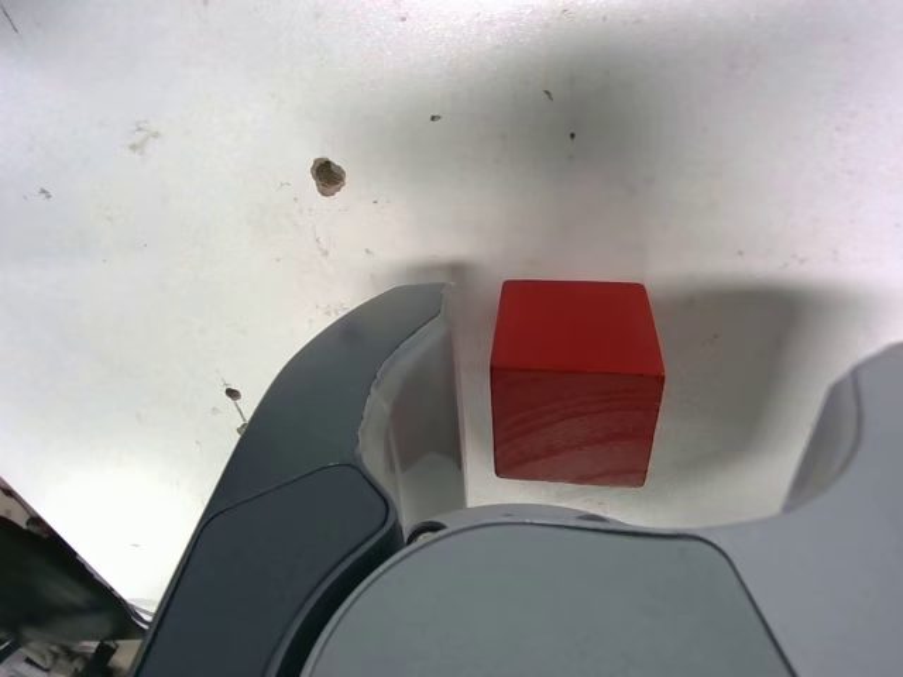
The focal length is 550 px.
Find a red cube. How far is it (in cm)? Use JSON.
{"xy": [579, 370], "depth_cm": 12.1}
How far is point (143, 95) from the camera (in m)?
0.143
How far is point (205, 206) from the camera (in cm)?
16.0
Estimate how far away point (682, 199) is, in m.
0.137
